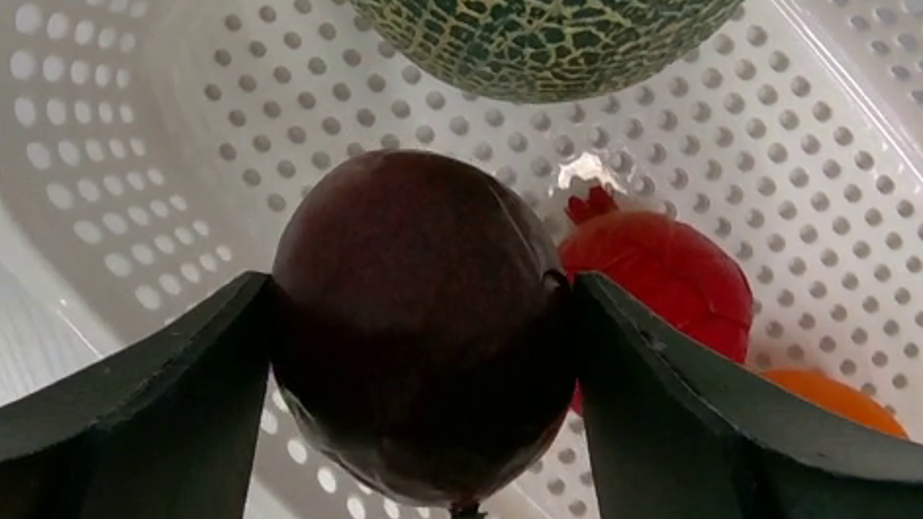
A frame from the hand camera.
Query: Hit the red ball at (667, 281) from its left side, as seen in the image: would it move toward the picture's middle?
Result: No
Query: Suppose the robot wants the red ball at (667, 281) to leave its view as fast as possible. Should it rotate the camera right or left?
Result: Left
